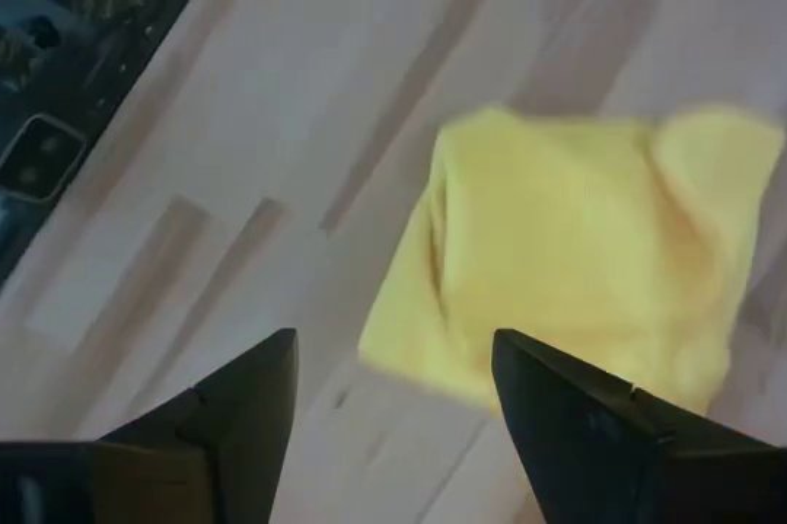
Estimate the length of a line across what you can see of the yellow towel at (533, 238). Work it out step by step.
Actual span ≈ 17.5 cm
Opposite edges: (414, 210), (741, 289)
Span in the image = √((741 − 414)² + (289 − 210)²) = 336 px
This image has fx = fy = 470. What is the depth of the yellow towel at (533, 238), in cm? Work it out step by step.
Distance from the camera = focal length × actual span / span in the image = 470 × 17.5 / 336 = 24.5 cm
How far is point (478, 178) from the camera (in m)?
0.246
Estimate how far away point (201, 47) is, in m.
0.269
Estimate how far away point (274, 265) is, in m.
0.269
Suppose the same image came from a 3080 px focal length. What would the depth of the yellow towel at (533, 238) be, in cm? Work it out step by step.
Distance from the camera = focal length × actual span / span in the image = 3080 × 17.5 / 336 = 160.4 cm
